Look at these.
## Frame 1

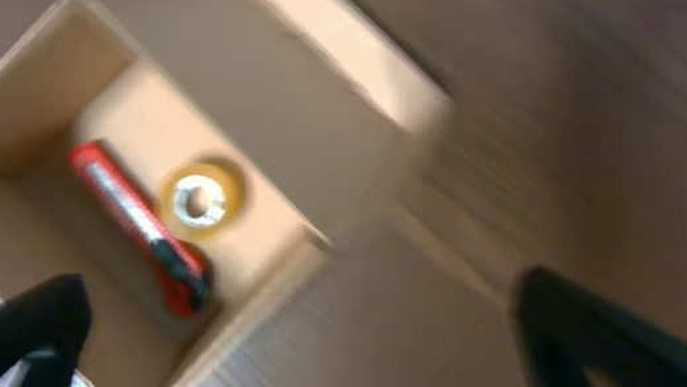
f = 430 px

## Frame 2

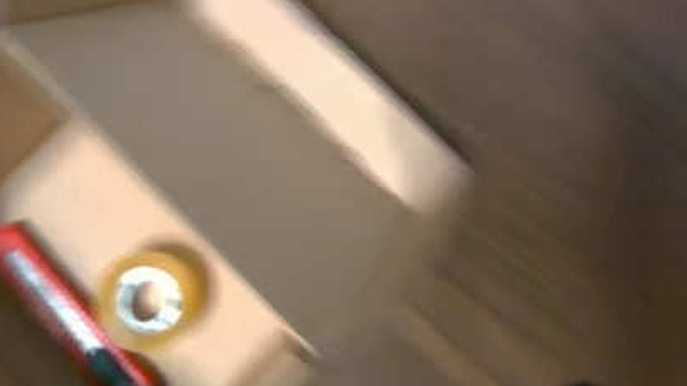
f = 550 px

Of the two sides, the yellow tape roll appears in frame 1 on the left.
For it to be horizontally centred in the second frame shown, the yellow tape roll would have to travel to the right.
